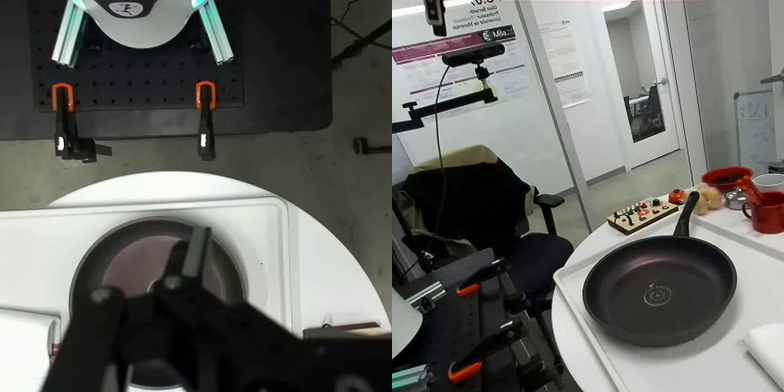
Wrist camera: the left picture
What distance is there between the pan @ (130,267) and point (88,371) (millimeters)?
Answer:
696 millimeters.
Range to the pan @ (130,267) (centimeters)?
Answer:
76.7 centimeters.
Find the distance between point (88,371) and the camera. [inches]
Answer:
3.3 inches.
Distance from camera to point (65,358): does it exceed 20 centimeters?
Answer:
No.
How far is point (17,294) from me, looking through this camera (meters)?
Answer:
0.792 meters.
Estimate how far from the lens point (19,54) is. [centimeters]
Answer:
65.4 centimeters.
